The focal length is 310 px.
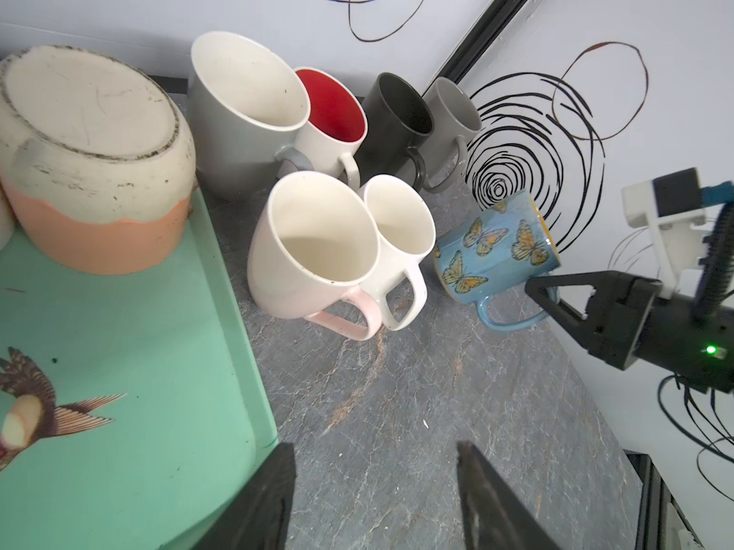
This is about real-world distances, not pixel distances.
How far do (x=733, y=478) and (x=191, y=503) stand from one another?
73.6 cm

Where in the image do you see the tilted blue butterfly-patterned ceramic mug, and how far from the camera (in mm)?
[492, 251], 308 mm

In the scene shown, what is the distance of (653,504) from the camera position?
474 mm

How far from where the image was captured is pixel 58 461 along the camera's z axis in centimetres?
16.8

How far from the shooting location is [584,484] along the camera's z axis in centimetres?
40.5

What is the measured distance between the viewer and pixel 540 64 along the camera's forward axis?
48.6 centimetres

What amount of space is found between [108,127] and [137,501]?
19.1 centimetres

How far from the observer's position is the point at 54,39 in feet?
0.868

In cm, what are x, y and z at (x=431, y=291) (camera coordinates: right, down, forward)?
(8.3, 2.0, 39.0)

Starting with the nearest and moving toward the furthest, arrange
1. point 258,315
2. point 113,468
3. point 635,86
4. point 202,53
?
1. point 113,468
2. point 202,53
3. point 258,315
4. point 635,86

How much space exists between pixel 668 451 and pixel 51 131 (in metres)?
0.817

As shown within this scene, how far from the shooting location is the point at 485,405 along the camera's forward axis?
36.3cm

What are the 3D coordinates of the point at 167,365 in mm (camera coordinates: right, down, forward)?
(-134, 57, 211)

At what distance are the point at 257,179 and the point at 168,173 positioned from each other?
90 mm

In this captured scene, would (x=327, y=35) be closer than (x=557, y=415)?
Yes

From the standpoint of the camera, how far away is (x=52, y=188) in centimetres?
14.6

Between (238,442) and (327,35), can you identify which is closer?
(238,442)

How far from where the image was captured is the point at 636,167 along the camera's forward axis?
43.8 centimetres
